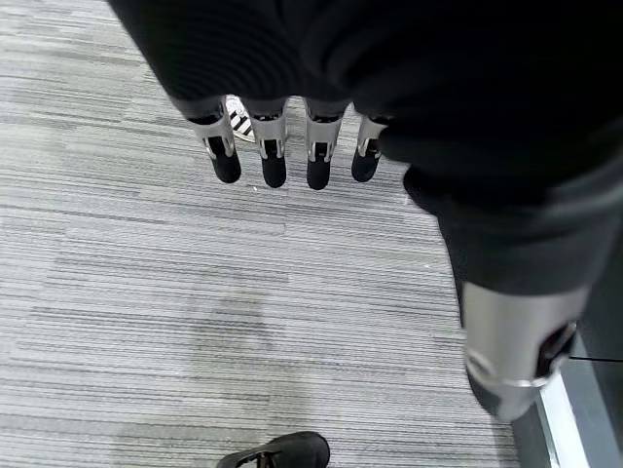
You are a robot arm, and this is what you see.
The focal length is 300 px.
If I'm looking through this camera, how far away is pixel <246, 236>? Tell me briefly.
About 686 millimeters.

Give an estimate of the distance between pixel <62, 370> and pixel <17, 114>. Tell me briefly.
It comes to 682 millimeters.

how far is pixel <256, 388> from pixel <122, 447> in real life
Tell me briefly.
approx 217 millimeters

